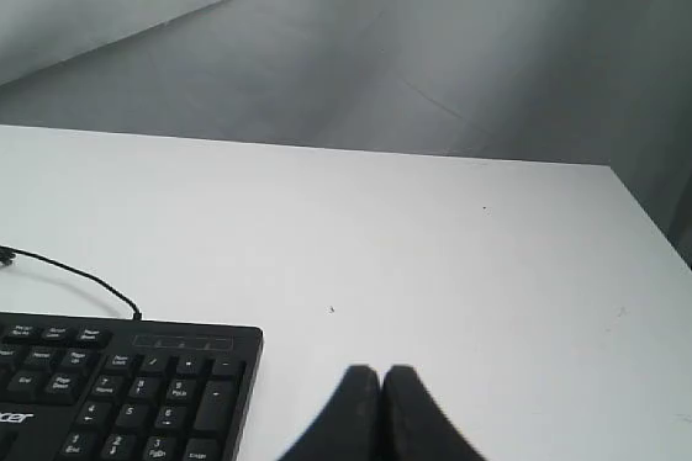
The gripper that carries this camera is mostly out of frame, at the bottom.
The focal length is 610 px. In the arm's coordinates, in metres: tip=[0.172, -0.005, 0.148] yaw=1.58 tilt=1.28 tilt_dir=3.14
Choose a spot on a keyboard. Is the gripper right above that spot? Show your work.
Keyboard: at (104, 413)
Where the gripper would land: below the picture
Gap right in the picture ~ -0.127 m
Gap up in the picture ~ 0.129 m
Picture right, in the arm's axes = (cos(yaw), sin(yaw)) = (cos(1.58), sin(1.58)) = (-0.009, 1.000)
Picture up, in the arm's axes = (-sin(yaw), cos(yaw)) = (-1.000, -0.009)
Move = gap right * picture right + gap up * picture up = -0.127 * (-0.009, 1.000) + 0.129 * (-1.000, -0.009) = (-0.128, -0.128) m
Target = tip + move = (0.172, -0.005) + (-0.128, -0.128) = (0.044, -0.133) m
Length of the move = sqrt((-0.128)**2 + (-0.128)**2) = 0.181 m
Lined up (within 0.02 m)? 0.181 >= 0.02, so no
